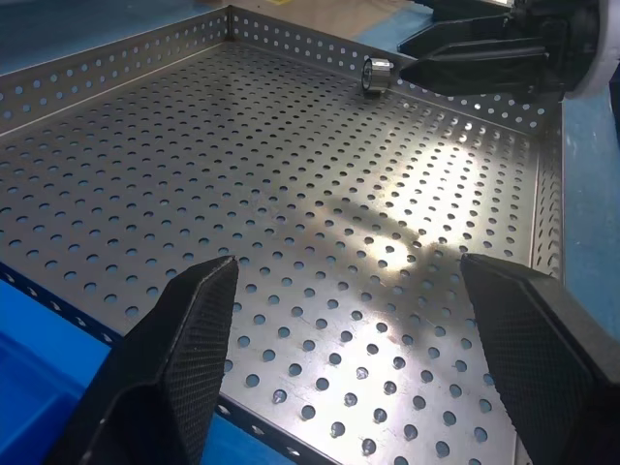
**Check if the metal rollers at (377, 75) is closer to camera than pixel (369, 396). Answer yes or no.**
No.

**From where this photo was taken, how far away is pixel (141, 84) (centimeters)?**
Approx. 38.7 cm.

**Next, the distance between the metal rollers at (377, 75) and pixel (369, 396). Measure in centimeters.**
Approx. 34.1 cm.

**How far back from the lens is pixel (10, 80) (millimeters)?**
Approx. 293 mm.

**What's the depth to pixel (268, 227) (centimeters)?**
Approx. 25.1 cm.

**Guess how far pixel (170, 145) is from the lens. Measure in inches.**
Approx. 12.3 in.

